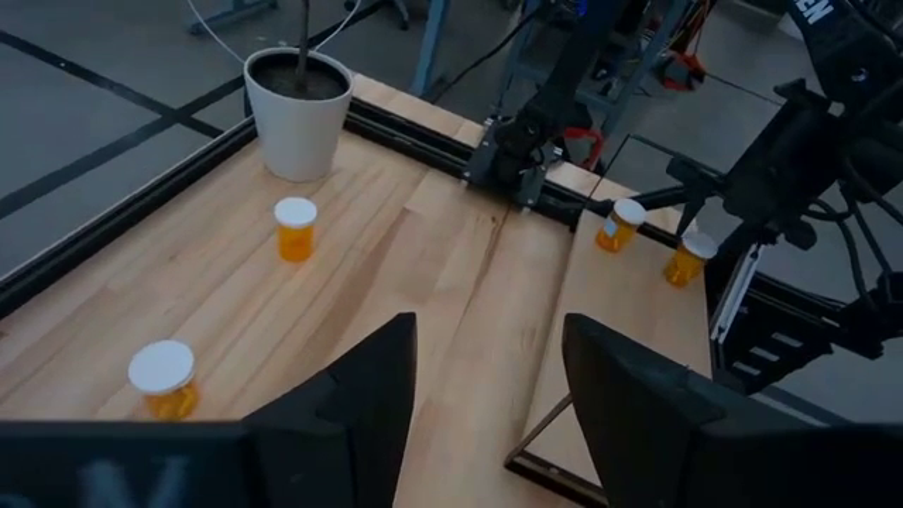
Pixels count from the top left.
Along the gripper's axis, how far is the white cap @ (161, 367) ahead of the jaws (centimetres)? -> 21.3
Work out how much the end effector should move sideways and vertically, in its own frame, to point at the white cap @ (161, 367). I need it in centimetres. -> left by 24.5, down by 15.1
